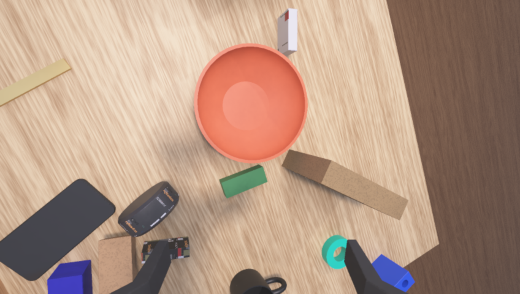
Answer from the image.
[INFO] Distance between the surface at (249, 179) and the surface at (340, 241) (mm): 243 millimetres
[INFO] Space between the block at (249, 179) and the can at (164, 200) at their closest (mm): 69 millimetres
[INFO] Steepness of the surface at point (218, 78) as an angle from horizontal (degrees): 37 degrees
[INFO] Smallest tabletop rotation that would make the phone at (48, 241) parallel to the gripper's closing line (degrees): 40 degrees
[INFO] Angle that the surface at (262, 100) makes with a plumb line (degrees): 90 degrees
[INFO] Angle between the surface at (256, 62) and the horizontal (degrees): 41 degrees
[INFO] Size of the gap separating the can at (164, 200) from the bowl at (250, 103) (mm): 84 millimetres
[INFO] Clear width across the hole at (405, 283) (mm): 17 millimetres
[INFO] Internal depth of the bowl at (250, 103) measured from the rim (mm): 49 millimetres
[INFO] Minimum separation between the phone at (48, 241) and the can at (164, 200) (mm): 20 millimetres
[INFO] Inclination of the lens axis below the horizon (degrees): 71 degrees
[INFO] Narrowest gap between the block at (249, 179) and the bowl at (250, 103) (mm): 22 millimetres
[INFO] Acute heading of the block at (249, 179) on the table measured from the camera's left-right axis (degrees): 17 degrees
